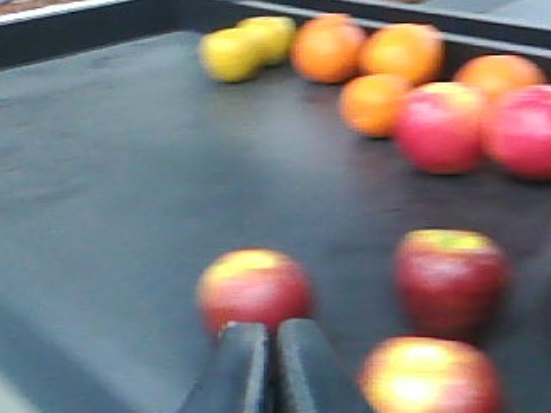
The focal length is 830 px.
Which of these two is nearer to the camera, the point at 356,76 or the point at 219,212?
the point at 219,212

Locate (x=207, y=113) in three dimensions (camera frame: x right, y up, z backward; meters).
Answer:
(-0.090, 0.123, -1.092)

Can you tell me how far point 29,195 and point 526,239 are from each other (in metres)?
0.503

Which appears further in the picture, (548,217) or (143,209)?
(143,209)

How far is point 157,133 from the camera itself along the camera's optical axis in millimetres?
1035

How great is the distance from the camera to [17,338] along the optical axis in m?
0.555

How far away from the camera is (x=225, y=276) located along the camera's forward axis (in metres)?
0.549

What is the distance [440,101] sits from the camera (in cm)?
83.1

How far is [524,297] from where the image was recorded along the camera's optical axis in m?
0.643

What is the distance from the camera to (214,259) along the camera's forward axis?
0.728 meters

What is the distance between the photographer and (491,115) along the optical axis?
0.834m

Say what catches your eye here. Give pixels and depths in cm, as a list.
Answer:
- brighter pink-red apples [440,125]: 82.2 cm
- black rimmed display table [32,168]: 94.6 cm

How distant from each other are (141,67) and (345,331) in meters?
0.807

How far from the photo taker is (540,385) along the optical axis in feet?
1.804

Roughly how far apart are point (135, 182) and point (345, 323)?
35.6cm

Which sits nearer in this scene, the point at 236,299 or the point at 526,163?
the point at 236,299

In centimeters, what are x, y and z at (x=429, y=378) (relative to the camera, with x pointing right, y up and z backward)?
(8.0, -9.0, -44.1)
